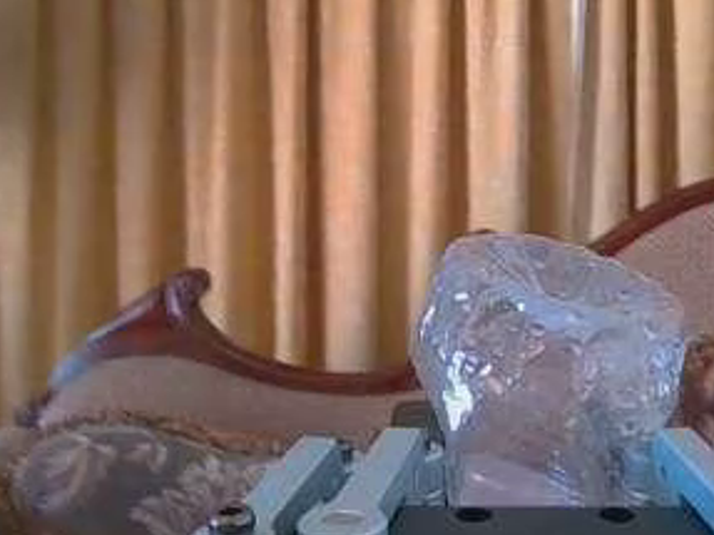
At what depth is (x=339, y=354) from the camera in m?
2.375

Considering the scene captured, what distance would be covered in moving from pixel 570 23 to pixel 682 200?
686mm

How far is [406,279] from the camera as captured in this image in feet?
7.636

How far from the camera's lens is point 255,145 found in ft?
7.870

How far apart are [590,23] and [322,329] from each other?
3.171 feet

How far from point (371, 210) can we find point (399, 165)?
4.89 inches

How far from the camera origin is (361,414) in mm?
1736

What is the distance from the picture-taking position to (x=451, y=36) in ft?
7.351

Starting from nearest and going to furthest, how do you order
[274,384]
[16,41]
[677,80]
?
[274,384] < [677,80] < [16,41]

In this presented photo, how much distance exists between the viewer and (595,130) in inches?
85.49

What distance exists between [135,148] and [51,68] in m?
0.298

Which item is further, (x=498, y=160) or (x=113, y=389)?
(x=498, y=160)

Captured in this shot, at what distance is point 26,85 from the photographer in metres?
2.531

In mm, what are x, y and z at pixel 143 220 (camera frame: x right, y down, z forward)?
(-524, -122, 2496)

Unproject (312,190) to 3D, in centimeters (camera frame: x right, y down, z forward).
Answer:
(-10.3, -18.8, 236.7)

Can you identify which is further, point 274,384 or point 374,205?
point 374,205

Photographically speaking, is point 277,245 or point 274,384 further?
point 277,245

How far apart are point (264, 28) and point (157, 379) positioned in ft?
3.127

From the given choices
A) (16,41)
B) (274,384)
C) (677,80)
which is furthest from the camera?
(16,41)

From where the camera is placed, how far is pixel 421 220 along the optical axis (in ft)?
7.557

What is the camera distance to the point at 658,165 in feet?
7.131

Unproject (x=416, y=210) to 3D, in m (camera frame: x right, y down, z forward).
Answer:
(0.144, -0.137, 2.304)

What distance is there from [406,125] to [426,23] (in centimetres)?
24.4
